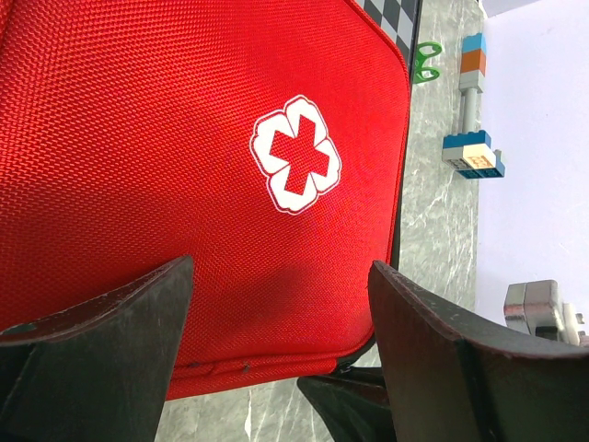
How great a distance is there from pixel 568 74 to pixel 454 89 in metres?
0.24

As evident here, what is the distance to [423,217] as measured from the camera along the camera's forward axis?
53.7 cm

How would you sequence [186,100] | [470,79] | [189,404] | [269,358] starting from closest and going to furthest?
[186,100]
[269,358]
[189,404]
[470,79]

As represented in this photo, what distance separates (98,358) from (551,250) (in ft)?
2.60

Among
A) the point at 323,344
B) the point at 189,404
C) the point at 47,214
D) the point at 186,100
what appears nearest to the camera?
the point at 47,214

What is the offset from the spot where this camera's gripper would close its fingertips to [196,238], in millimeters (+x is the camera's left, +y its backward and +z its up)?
(34, -1, 12)

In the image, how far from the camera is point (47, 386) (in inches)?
2.47

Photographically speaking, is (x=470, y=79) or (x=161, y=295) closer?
(x=161, y=295)

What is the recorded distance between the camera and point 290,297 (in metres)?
0.19

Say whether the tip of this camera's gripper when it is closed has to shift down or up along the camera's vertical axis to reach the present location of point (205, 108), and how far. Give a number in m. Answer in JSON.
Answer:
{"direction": "up", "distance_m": 0.065}

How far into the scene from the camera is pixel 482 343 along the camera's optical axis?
0.07 metres

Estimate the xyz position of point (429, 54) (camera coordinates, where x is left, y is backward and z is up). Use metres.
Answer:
(-0.182, -0.478, 0.226)

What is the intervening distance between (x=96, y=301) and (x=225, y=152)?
8.1cm

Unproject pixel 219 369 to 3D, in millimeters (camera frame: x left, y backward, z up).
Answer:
(34, -168, -68)

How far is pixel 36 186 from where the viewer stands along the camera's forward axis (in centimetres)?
11.0

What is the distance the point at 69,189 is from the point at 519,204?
30.91 inches

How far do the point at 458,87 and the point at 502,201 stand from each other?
0.25 meters

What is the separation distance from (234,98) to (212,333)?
0.10 m

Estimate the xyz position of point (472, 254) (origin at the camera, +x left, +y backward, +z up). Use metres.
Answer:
(-0.357, -0.713, -0.062)

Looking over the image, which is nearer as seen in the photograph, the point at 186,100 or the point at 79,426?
the point at 79,426

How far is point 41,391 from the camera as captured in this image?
2.42 inches

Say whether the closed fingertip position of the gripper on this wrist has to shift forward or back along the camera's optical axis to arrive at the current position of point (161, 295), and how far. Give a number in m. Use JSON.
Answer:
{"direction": "back", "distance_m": 0.034}

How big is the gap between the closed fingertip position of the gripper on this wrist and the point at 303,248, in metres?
0.05

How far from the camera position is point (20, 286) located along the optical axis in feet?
0.36

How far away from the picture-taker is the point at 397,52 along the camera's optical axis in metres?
0.25

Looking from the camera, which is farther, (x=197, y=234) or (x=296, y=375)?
(x=296, y=375)

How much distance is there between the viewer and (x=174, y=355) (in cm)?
12.9
